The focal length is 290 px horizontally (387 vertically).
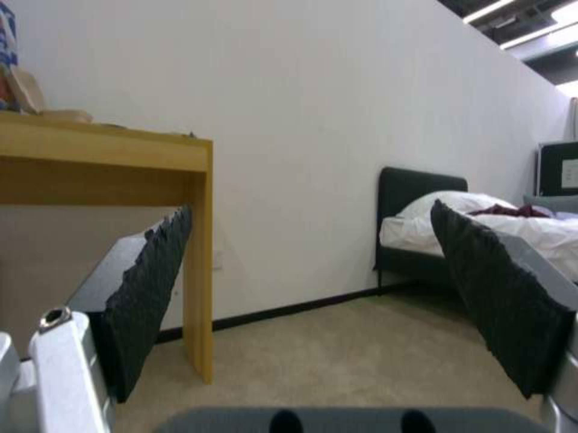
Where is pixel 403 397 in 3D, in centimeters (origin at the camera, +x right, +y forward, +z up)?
(45.2, 117.0, -55.0)

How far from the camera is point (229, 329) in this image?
1693 millimetres

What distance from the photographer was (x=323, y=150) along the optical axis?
2.074 m

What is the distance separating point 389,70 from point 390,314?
4.830 ft

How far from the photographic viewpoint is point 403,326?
1846 millimetres

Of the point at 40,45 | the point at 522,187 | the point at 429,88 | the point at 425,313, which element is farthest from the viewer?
the point at 522,187

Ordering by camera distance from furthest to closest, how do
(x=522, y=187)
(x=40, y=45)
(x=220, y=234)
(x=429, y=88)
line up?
(x=522, y=187) > (x=429, y=88) > (x=220, y=234) > (x=40, y=45)

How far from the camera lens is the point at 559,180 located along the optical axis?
13.068 ft

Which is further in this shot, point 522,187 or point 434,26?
point 522,187

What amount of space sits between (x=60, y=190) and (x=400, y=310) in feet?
6.772

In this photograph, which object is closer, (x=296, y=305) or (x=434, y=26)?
(x=296, y=305)

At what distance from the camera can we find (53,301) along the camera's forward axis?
1.291m

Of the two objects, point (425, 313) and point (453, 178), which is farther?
point (453, 178)

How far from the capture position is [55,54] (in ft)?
4.151

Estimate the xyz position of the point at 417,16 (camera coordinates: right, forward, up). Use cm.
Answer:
(111.7, 258.2, 131.8)

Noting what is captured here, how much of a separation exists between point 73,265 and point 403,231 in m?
2.082

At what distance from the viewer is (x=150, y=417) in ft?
3.339

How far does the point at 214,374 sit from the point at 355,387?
0.609 m

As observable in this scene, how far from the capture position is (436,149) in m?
2.816

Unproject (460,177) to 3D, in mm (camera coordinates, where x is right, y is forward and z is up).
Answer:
(1775, 3069, 300)

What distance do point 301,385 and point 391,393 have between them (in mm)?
367

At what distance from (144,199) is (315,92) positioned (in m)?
1.213

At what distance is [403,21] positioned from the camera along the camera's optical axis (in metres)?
2.479
